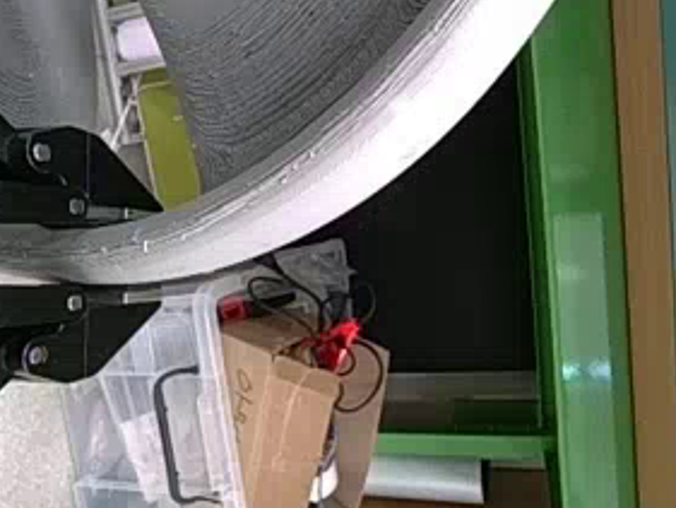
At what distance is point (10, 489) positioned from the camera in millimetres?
757

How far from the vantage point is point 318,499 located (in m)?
0.805

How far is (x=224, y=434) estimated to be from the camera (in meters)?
0.718

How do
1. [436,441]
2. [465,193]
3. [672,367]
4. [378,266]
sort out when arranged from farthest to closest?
[378,266] > [465,193] > [436,441] > [672,367]

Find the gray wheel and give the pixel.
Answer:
[436, 107]

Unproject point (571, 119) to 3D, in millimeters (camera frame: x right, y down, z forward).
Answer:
(187, -108, 405)

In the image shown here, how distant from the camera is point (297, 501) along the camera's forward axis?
73.2cm

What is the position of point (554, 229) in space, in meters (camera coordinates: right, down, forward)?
(0.179, -0.020, 0.417)

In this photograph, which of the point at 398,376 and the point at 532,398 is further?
the point at 398,376

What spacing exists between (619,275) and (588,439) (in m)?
0.143

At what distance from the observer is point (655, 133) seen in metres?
0.296

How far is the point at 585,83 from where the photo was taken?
399mm

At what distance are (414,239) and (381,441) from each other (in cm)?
46.9

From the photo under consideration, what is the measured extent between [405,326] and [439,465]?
1.079 feet

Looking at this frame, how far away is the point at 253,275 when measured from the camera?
81.5 cm

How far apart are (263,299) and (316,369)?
175 mm

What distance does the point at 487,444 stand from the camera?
42.46 inches

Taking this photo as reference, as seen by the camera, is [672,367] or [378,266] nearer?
[672,367]
